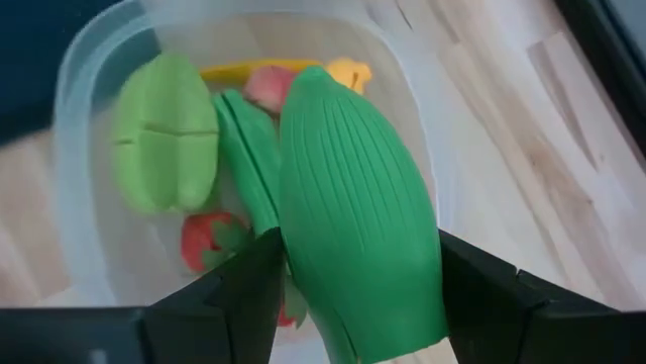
The spot at column 179, row 146 is how far from the camera?
A) 0.243 m
B) 0.421 m
C) 0.731 m
D) 0.140 m
Answer: D)
the depth at the spot at column 464, row 105?
A) 0.228 m
B) 0.344 m
Answer: A)
From where the camera sits, does the spot at column 539, row 57 lie nearer than the spot at column 252, row 198?
A) Yes
B) No
Answer: B)
Could you estimate how much farther the spot at column 227, row 183 is from the camera than the spot at column 337, row 166?
A) 0.074 m
B) 0.137 m
C) 0.022 m
D) 0.040 m
Answer: A)
